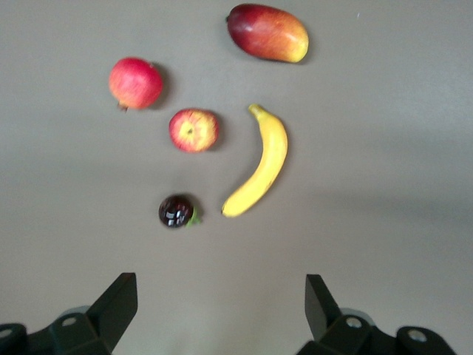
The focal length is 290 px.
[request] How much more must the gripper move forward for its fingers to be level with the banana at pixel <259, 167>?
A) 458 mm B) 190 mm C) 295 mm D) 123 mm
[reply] C
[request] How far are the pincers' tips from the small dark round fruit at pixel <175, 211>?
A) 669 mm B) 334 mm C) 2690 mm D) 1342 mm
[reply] B
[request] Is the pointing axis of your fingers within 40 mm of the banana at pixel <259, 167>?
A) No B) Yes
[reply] A
